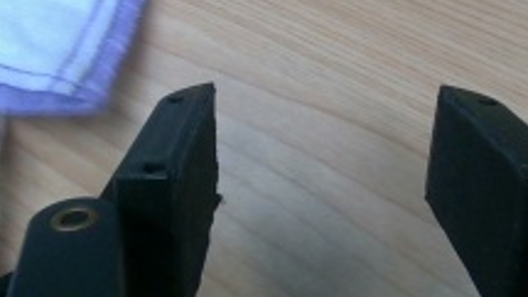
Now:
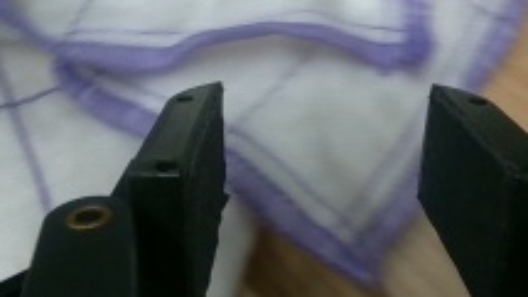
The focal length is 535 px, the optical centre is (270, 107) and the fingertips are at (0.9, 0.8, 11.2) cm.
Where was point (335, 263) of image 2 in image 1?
[58, 109]
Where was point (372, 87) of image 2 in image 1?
out of view
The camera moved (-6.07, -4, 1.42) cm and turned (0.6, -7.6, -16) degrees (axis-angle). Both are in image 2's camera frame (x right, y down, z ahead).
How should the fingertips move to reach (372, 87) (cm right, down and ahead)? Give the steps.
In image 1: out of view, so can't triangulate
Depth by eye ≈ 15.2 cm
Right of the camera = (x − centre x) × depth ÷ focal length = (372 − 270) × 15.2 ÷ 535 = 2.9 cm
Down from the camera = (y − centre y) × depth ÷ focal length = (87 − 107) × 15.2 ÷ 535 = -0.6 cm
From the fingertips = (right, down, depth) − fingertips = (2.9, -0.6, 15.2) − (0.9, 0.8, 11.2) = (2.0, -1.4, 4.0) cm
Between the fingers? no
